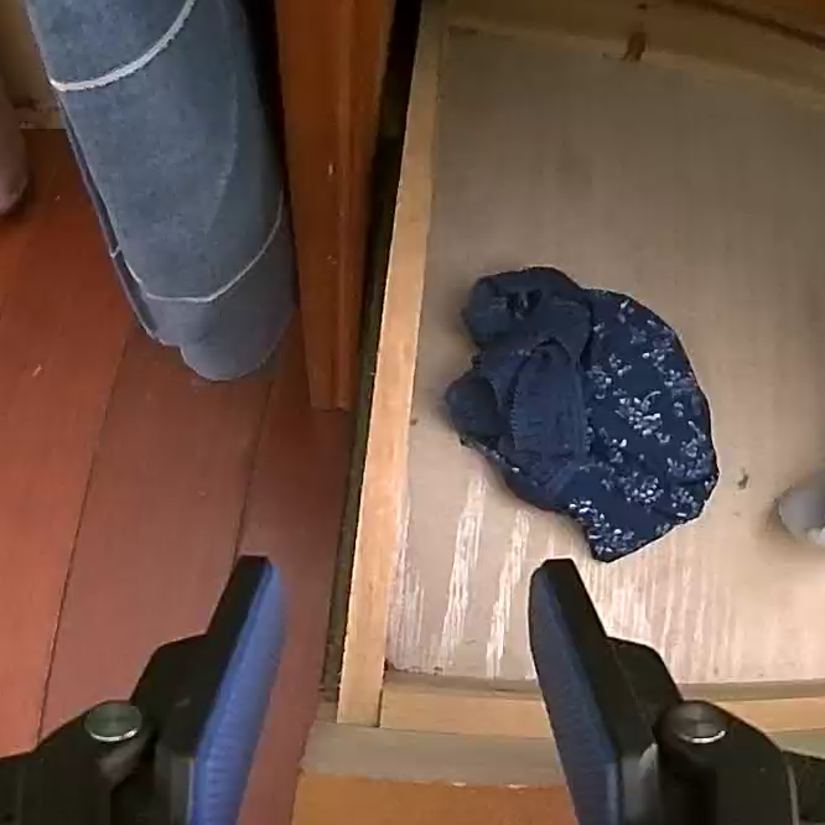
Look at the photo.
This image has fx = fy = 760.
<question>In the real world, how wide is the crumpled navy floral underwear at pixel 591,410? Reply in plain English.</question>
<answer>4.3in, roughly.</answer>
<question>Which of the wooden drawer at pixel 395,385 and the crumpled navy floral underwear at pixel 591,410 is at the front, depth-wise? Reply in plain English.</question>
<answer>The wooden drawer, I think.</answer>
